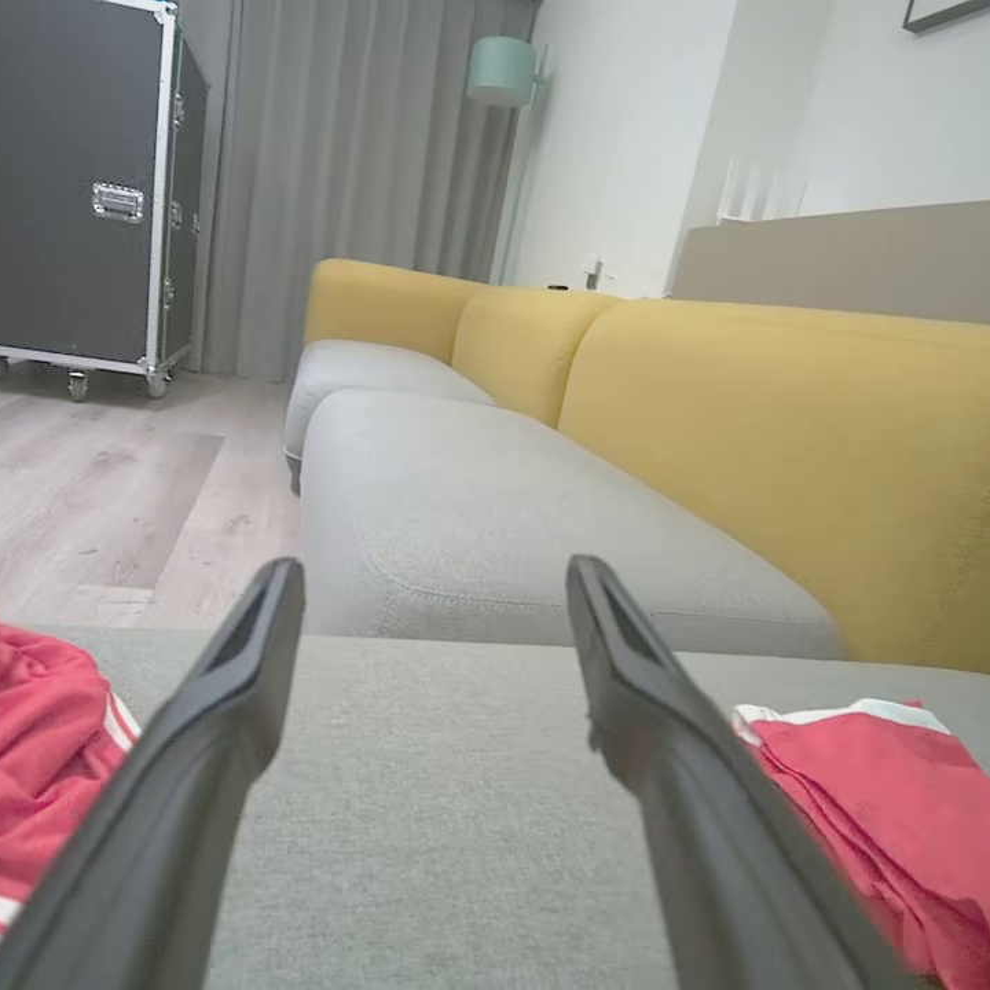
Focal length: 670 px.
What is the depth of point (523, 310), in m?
2.023
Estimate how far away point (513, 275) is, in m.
3.179
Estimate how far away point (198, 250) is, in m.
3.142
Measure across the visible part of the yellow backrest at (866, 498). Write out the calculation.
Physical size ≈ 41.6 cm
Edges: (842, 639), (898, 318)
Size in pixels = √((898 − 842)² + (639 − 318)²) = 326 px
